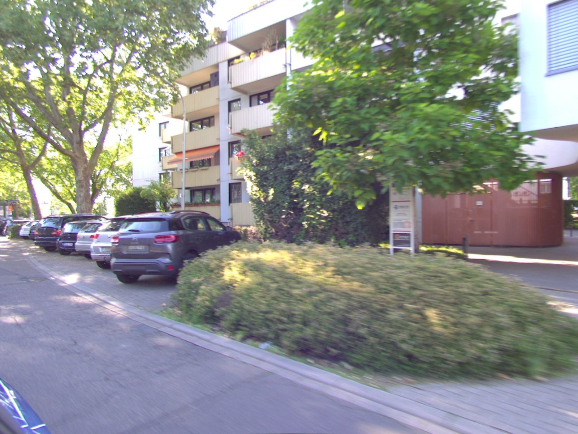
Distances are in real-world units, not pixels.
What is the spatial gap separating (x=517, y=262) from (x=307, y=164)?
714 cm

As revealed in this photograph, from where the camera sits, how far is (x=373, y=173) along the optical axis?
836 cm

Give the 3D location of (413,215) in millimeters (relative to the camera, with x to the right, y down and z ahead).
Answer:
(3460, -58, 9970)

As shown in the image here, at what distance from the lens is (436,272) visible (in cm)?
457

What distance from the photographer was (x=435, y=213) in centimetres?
1530

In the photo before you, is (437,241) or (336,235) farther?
(437,241)

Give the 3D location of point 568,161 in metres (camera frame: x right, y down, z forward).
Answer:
(9.31, -1.78, 11.87)

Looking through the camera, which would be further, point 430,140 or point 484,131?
point 484,131

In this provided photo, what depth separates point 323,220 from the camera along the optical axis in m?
11.9

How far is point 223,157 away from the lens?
2506cm

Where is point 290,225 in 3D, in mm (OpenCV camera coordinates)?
(72, 288, 13058)

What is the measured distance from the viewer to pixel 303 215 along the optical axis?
13162mm

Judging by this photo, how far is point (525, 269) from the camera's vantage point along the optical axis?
9445 mm

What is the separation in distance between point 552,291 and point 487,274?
3.38 metres

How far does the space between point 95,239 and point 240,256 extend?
6222 mm

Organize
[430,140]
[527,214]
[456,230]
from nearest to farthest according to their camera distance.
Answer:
[430,140] < [527,214] < [456,230]

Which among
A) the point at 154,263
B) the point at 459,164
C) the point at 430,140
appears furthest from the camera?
the point at 459,164

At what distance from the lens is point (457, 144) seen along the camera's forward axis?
748 centimetres

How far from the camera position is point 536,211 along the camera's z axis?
13.2 m

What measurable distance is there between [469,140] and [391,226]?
324 centimetres

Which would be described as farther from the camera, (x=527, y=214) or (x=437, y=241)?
(x=437, y=241)

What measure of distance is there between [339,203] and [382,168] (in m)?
3.48

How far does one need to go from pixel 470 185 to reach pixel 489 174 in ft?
1.43
